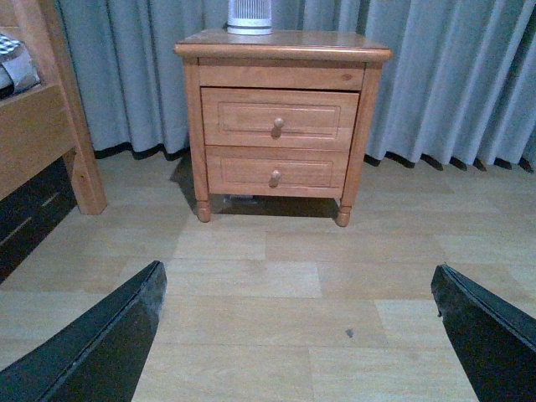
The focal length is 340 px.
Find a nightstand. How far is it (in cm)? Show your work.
Position in the image: (281, 100)
Edges: (189, 124), (368, 129)
Size in pixels = √((368 - 189)² + (129 - 124)²) = 179 px
Actual size ≈ 43.5 cm
Depth = focal length × actual size / size in pixels = 340 × 43.5 / 179 = 82.6 cm
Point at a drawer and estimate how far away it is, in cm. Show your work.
Position in the image: (244, 117)
Edges: (203, 115), (353, 122)
Size in pixels = √((353 - 203)² + (122 - 115)²) = 150 px
Actual size ≈ 36.4 cm
Depth = focal length × actual size / size in pixels = 340 × 36.4 / 150 = 82.5 cm
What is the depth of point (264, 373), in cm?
60.0
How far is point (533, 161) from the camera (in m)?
1.289
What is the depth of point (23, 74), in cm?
70.8
